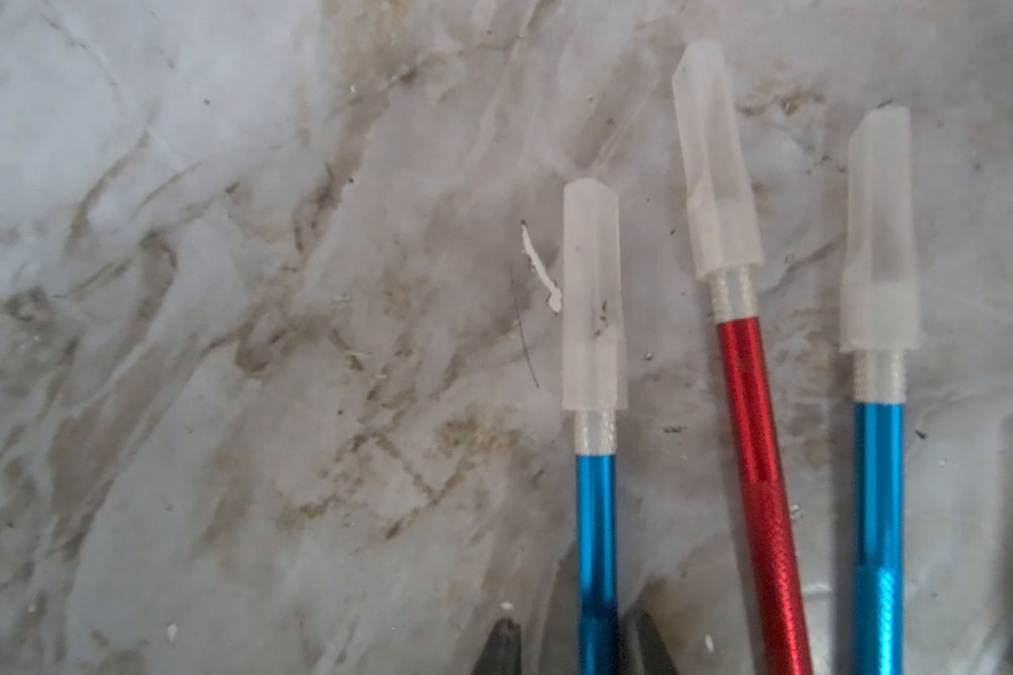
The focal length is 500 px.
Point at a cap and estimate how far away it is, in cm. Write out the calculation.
Location: (726, 240)
Endpoints: (683, 162), (741, 152)
Size in the image = sqrt((741 - 683)^2 + (162 - 152)^2) = 59 px
Physical size: about 1.0 cm
Distance = focal length * physical size / size in the image = 500 * 1.0 / 59 = 8.5 cm
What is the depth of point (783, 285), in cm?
9.7
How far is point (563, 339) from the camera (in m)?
0.102
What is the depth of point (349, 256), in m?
0.109
